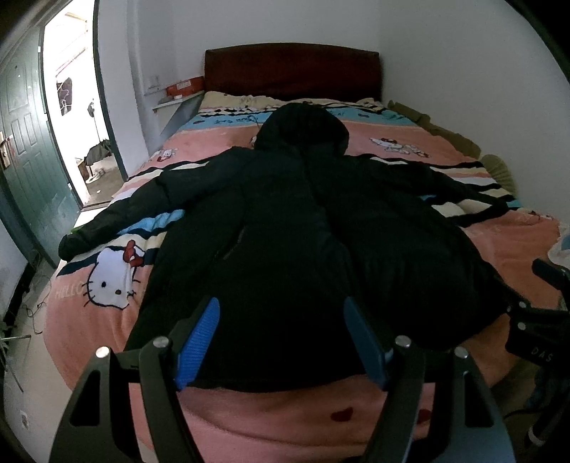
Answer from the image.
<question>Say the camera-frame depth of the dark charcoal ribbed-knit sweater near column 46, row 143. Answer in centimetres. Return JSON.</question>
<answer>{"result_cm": null}</answer>
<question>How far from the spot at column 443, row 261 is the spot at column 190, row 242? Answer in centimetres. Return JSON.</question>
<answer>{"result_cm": 36.7}</answer>
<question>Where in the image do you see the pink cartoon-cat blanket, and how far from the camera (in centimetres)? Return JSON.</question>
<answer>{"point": [107, 281], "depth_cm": 29.7}</answer>
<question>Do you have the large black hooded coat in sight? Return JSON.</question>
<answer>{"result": true}</answer>
